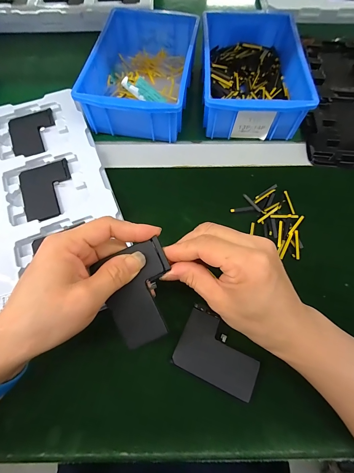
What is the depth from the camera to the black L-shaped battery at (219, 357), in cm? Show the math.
Opposite edges: (182, 331), (258, 372)
True size across the line of sight ≈ 8.1 cm
Apparent size = √((258 − 182)² + (372 − 331)²) = 86 px
Focal length ≈ 250 px
Depth = focal length × true size / apparent size = 250 × 8.1 / 86 = 23.5 cm
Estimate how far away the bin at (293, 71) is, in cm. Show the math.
Opposite edges: (262, 12), (263, 140)
True size across the line of sight ≈ 18.4 cm
Apparent size = √((263 − 262)² + (140 − 12)²) = 128 px
Depth = focal length × true size / apparent size = 250 × 18.4 / 128 = 35.9 cm
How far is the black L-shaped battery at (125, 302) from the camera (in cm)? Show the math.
Opposite edges: (121, 250), (160, 337)
True size across the line of sight ≈ 7.7 cm
Apparent size = √((160 − 121)² + (337 − 250)²) = 95 px
Depth = focal length × true size / apparent size = 250 × 7.7 / 95 = 20.3 cm
